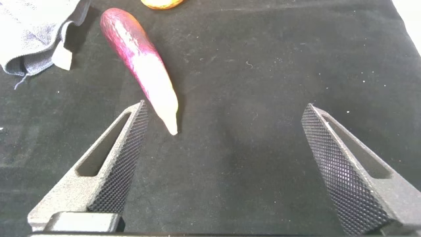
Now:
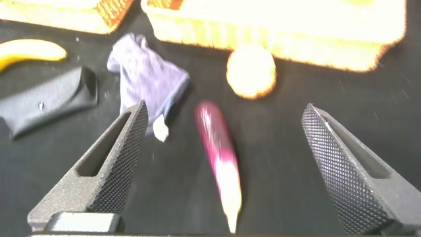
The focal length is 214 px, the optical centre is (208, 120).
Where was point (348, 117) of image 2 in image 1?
[303, 62]
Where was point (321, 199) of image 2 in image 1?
[293, 131]
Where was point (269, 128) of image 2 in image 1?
[234, 80]
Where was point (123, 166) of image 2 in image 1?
on the gripper
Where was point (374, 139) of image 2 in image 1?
[329, 75]
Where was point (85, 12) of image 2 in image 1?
out of view
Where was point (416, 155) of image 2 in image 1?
[365, 82]
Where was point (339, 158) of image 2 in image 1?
on the gripper
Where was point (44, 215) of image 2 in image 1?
on the gripper
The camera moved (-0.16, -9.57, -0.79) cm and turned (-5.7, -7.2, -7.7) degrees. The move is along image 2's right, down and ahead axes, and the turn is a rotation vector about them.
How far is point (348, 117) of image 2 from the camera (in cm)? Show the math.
Match in image 1: (303, 62)
Lens distortion: small
Corrected for the turn = (303, 62) rotated by (5.7, 7.2, 7.7) degrees = (350, 50)
Shift in y = 50 - 117 = -67 px
Pixels from centre = 50 - 120 = -70 px
Depth = (focal length × move down - pixels from centre × move ahead) / shift = (214 × (-9.57) - (-70) × (-0.79)) / (-67) = (-2047.98 - 55.3) / (-67) = -2103.28 / (-67) = 31.4 cm
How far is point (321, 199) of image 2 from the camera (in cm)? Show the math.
Match in image 1: (293, 131)
Lens distortion: small
Corrected for the turn = (293, 131) rotated by (5.7, 7.2, 7.7) degrees = (325, 124)
Shift in y = 124 - 199 = -75 px
Pixels from centre = 124 - 120 = 4 px
Depth = (focal length × move down - pixels from centre × move ahead) / shift = (214 × (-9.57) - 4 × (-0.79)) / (-75) = (-2047.98 - (-3.16)) / (-75) = -2044.82 / (-75) = 27.3 cm
